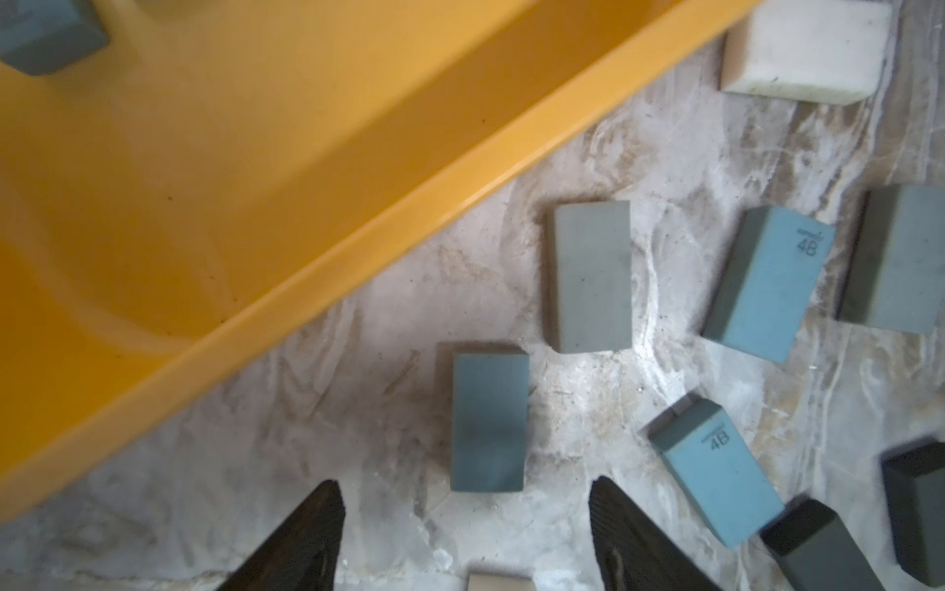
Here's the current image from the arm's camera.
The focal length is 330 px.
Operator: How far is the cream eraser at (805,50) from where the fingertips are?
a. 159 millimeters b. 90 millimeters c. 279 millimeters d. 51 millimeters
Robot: a
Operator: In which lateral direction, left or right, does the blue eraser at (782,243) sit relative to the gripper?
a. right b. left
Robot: a
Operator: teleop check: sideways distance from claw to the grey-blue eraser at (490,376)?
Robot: right by 7 millimeters
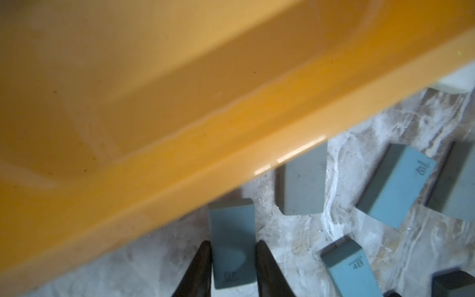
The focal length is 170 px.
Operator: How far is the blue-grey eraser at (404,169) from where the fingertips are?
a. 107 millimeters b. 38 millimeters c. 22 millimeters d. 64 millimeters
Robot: a
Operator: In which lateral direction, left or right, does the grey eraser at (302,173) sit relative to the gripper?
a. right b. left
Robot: a
